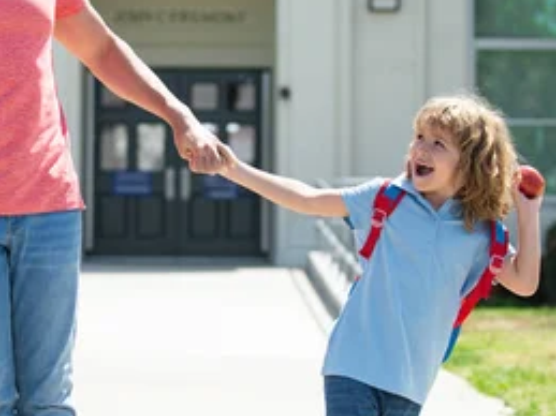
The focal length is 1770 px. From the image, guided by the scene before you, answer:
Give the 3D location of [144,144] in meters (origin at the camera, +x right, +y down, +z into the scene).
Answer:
(-1.61, -0.77, 21.41)

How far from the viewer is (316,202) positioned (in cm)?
514

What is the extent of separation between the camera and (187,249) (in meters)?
21.4

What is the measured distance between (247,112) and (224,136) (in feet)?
1.34

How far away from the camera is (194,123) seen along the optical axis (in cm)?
520

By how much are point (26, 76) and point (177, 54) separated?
55.4 feet

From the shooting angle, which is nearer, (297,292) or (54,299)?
(54,299)

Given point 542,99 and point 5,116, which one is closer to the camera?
point 5,116

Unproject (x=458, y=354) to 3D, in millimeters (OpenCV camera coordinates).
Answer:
(1307, 1068, 12951)

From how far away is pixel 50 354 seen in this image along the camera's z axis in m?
4.84

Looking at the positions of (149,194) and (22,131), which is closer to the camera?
(22,131)

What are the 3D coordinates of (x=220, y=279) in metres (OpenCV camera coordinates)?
(-0.59, 0.73, 17.96)

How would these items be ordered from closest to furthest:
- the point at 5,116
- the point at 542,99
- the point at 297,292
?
the point at 5,116, the point at 297,292, the point at 542,99

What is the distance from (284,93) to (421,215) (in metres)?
14.3

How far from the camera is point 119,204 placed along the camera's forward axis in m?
21.3

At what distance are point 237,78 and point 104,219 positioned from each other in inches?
93.4

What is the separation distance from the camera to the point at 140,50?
70.7 ft

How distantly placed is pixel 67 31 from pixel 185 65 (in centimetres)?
1645

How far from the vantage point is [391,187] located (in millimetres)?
5097

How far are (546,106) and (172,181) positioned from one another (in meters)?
4.52

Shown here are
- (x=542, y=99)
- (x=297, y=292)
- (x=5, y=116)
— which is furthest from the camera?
(x=542, y=99)

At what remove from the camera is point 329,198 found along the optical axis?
202 inches

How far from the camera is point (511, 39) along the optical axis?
2017cm
